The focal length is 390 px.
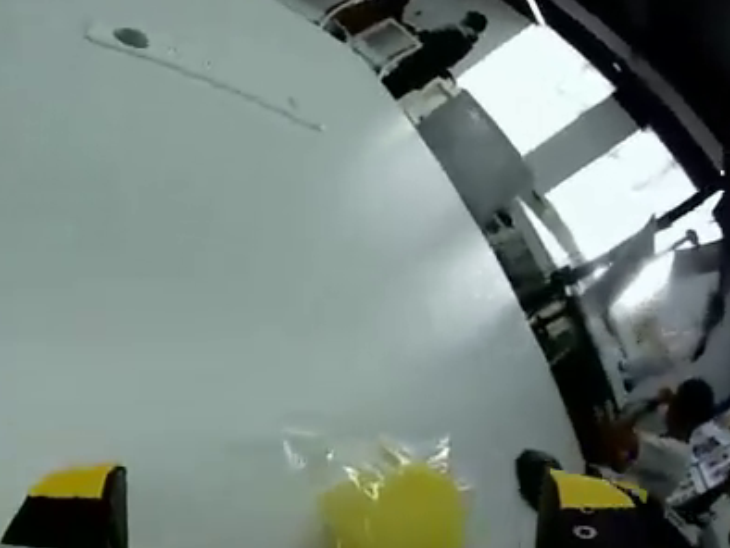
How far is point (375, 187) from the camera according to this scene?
468 mm

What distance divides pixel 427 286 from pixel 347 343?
0.585ft

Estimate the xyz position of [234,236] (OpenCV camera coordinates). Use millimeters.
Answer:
(-84, -25, 243)

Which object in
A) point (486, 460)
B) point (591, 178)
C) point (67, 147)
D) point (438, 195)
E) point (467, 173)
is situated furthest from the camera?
point (591, 178)

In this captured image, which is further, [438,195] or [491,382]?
[438,195]

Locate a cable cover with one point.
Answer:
[202,76]

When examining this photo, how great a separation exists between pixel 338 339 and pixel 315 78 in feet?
1.547

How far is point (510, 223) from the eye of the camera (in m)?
2.083

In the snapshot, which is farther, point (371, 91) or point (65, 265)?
point (371, 91)

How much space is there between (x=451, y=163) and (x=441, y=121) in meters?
0.167

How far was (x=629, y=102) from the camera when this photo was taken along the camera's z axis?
368.7 cm

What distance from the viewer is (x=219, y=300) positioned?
205 mm

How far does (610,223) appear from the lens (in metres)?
3.841

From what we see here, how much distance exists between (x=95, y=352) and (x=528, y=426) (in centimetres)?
47.6

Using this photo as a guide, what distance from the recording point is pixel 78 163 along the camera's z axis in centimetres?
17.3

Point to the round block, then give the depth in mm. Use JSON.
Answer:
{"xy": [393, 534], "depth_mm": 151}

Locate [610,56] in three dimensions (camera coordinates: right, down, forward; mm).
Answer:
(2914, -2546, 3388)

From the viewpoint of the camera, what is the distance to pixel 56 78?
183 millimetres

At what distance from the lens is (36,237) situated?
135mm
